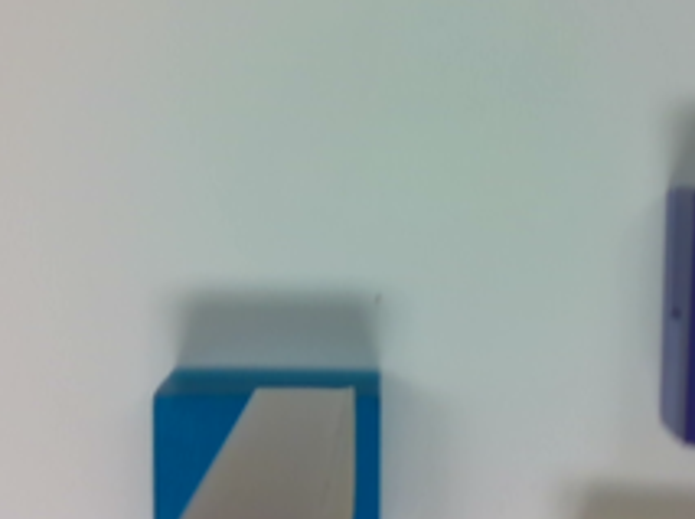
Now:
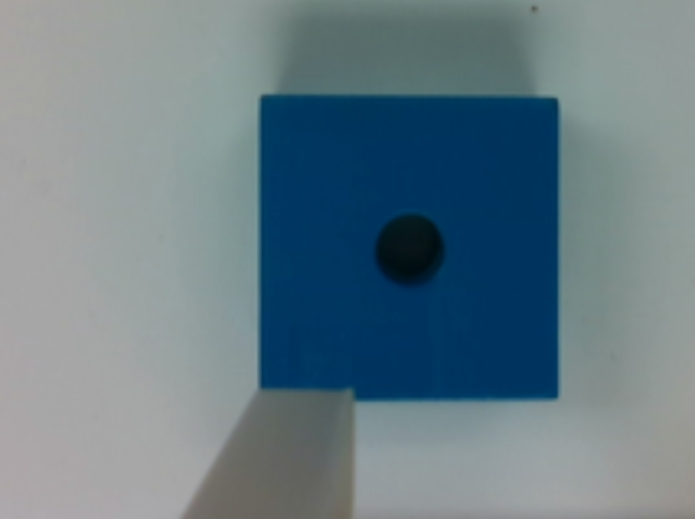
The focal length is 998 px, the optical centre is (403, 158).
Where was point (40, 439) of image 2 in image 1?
out of view
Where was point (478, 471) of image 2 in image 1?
out of view
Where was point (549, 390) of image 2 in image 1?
out of view
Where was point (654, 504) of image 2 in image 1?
out of view
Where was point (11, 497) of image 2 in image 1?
out of view
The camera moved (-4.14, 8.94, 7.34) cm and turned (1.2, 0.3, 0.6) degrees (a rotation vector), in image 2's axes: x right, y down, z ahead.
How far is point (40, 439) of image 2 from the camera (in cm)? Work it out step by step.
In image 1: out of view, so can't triangulate
Depth by eye ≈ 24.7 cm
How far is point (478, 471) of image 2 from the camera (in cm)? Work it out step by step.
In image 1: out of view, so can't triangulate
Depth by eye ≈ 25.0 cm
